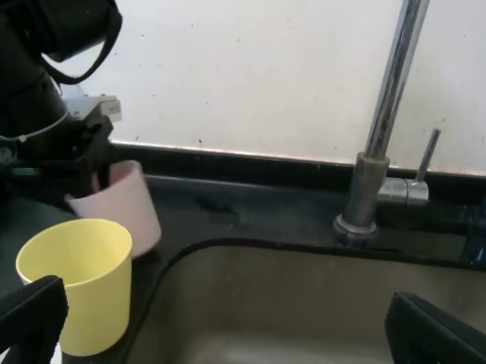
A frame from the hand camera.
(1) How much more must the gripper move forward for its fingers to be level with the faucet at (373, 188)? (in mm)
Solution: 270
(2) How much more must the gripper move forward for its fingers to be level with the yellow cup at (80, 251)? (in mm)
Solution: 147
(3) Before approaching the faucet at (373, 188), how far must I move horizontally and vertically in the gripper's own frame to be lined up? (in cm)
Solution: 16.5 to the right / 10.9 down
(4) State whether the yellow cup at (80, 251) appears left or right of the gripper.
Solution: left
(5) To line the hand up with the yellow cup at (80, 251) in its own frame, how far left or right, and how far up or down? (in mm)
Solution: 126 to the left / 105 down
